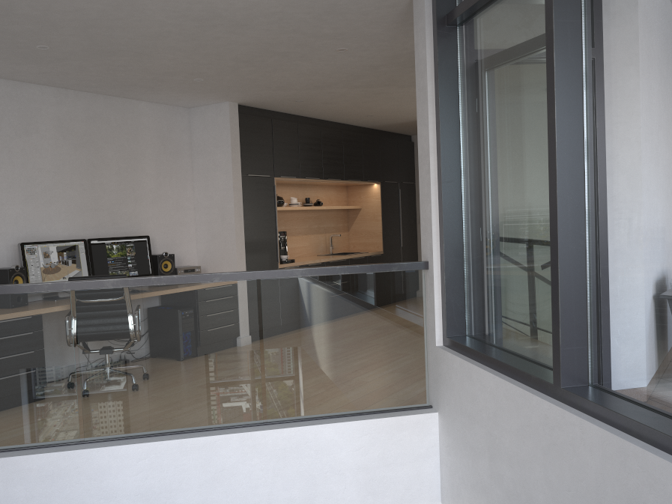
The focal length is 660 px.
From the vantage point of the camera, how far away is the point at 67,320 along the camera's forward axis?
359cm

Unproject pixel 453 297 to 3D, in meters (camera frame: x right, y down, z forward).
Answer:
(0.69, 0.27, 3.89)

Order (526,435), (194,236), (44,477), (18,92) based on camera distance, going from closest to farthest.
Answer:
(526,435)
(44,477)
(18,92)
(194,236)

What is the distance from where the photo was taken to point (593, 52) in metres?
2.58

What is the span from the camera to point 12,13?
13.1 ft

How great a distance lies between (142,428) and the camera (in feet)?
12.1

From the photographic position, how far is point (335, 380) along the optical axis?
3.92 meters

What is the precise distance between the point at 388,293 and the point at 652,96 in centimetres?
202

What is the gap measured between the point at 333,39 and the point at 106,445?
3.20 metres

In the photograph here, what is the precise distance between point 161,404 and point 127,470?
1.28 ft

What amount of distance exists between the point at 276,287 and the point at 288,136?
15.2 feet

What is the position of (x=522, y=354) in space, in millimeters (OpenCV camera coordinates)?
(910, 501, 3252)

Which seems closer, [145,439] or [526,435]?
[526,435]

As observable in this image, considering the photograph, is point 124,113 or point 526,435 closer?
point 526,435

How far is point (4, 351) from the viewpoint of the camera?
3.53 metres

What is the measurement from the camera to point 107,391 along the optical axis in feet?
12.0

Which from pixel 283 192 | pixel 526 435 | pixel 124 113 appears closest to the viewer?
pixel 526 435

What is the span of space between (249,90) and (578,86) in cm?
457

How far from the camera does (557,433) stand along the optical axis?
2.65 metres

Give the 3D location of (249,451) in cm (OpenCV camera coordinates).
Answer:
(-49, 112, 373)

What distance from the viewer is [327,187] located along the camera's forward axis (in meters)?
9.94

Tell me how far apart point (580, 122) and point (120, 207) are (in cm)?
517

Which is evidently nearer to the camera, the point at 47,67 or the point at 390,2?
the point at 390,2
